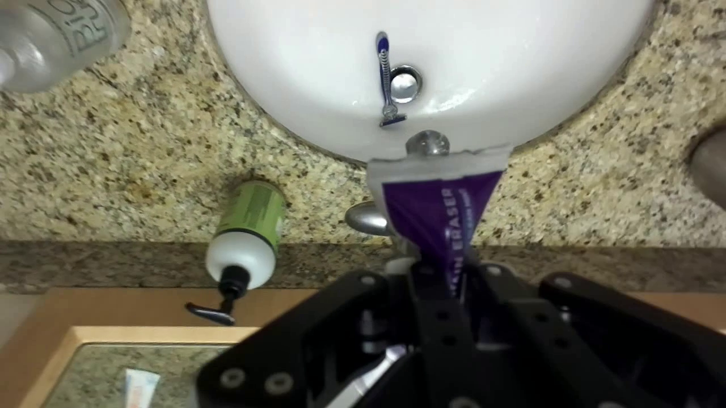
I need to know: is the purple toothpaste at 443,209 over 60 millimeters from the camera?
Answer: yes
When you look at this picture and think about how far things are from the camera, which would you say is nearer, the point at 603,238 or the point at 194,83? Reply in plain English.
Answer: Looking at the point at 603,238 and the point at 194,83, the camera sits closer to the point at 194,83.
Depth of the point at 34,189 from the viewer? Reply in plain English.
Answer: From the look of it, the point at 34,189 is 494 millimeters from the camera.
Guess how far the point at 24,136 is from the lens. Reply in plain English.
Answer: The depth at the point at 24,136 is 452 millimeters.
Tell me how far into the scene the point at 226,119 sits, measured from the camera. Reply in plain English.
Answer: The point at 226,119 has a depth from the camera of 441 millimeters.
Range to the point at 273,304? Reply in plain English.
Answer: Along the camera's viewing axis, the point at 273,304 is 451 millimeters out.
